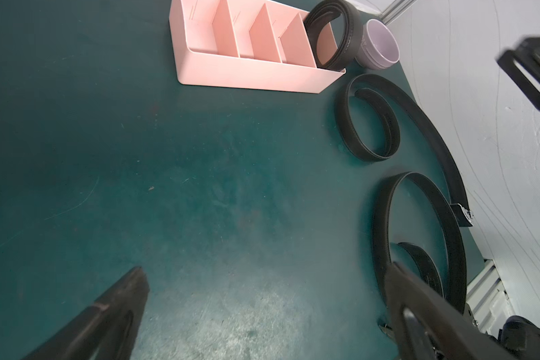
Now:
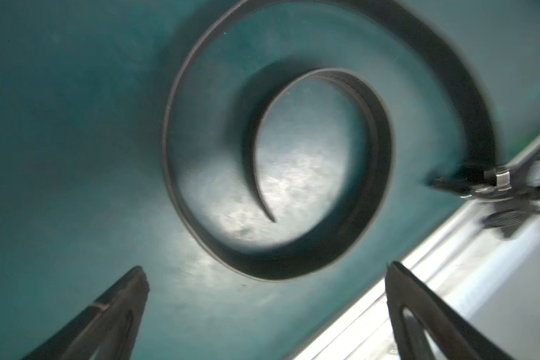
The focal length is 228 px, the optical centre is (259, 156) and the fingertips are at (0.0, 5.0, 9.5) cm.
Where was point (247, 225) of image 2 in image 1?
[253, 327]
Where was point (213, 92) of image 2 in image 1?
[252, 227]
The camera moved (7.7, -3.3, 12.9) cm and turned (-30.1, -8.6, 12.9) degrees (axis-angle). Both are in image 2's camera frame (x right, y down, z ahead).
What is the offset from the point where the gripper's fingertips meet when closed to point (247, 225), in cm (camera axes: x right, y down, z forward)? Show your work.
Same point in image 1: (253, 327)
Lens distortion: small
With the camera's turn undone = (253, 327) rotated by (30.1, 8.6, -12.9) degrees = (305, 179)
Disparity in x = 305 - 247 = 58 px
Pixels from centre = 305 - 259 = 46 px
Depth = (focal length * move right - pixels from centre * move ahead) / disparity = (228 * 7.7 - 46 * 12.9) / 58 = (1755.6 - 593.4) / 58 = 1162.2 / 58 = 20.0 cm
Right of the camera ≈ -1.1 cm
Down from the camera ≈ 5.6 cm
From the fingertips = (right, down, depth) - fingertips = (-1.1, 5.6, 20.0) - (0.0, 5.0, 9.5) = (-1.1, 0.6, 10.5) cm
Between the fingers? no
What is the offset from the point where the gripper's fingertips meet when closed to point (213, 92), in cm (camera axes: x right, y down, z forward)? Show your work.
Same point in image 1: (252, 227)
Lens distortion: small
With the camera's turn undone = (252, 227) rotated by (30.1, 8.6, -12.9) degrees = (289, 101)
Disparity in x = 289 - 213 = 76 px
Pixels from centre = 289 - 259 = 30 px
Depth = (focal length * move right - pixels from centre * move ahead) / disparity = (228 * 7.7 - 30 * 12.9) / 76 = (1755.6 - 387) / 76 = 1368.6 / 76 = 18.0 cm
Right of the camera ≈ -3.6 cm
Down from the camera ≈ -4.8 cm
From the fingertips = (right, down, depth) - fingertips = (-3.6, -4.8, 18.0) - (0.0, 5.0, 9.5) = (-3.6, -9.8, 8.5) cm
Between the fingers? no
